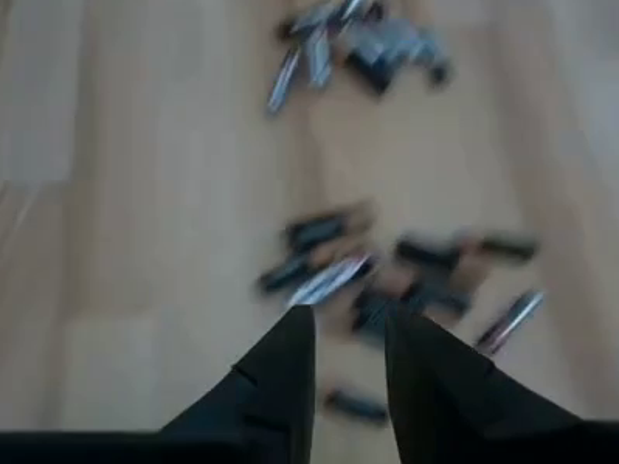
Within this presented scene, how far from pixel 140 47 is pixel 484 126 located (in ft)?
0.72

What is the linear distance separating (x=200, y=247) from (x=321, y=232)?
65 mm

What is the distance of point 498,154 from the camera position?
308mm

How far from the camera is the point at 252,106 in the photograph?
0.30 m

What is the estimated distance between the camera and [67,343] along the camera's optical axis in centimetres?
23.9

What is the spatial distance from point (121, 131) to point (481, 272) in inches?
8.54

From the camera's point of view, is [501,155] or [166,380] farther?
[501,155]

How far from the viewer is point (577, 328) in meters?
0.27

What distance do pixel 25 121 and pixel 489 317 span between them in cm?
28.0

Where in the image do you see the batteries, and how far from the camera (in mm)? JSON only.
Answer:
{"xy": [402, 275], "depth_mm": 271}

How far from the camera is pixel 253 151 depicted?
29.2 cm

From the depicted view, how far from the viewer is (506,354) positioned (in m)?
0.26

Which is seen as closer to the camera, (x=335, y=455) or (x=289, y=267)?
(x=335, y=455)

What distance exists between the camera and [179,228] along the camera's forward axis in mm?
269

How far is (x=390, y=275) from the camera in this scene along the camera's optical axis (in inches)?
10.64

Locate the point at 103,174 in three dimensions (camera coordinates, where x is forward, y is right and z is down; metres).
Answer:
(0.277, -0.115, -0.032)

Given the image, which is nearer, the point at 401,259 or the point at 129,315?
the point at 129,315

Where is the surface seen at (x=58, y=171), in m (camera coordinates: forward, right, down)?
(0.275, -0.140, -0.034)
